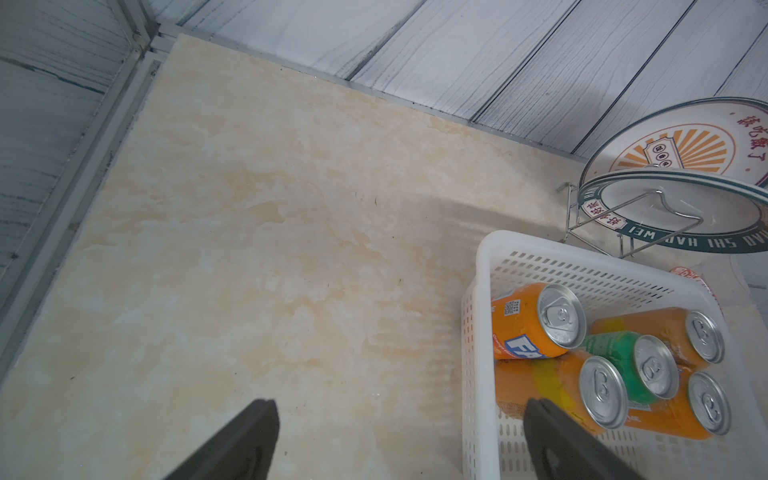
1. Is the gripper going to be short of the white basket seen at (614,285) even after moving 0.46m in the direction it points?
nope
2. From the fingertips, how far forward (along the gripper axis) is the orange can seen at (537,315)? Give it in metres. Tell me briefly.
0.118m or so.
3. how far sideways is the orange can seen at (537,315) from the tool tip
Give it in metres. Tell me briefly.
0.124m right or so.
4. To get my fingers lined up with the white basket seen at (614,285), which way and how far do I move sideways? Give it in metres. Tell me briefly.
0.276m right, roughly.
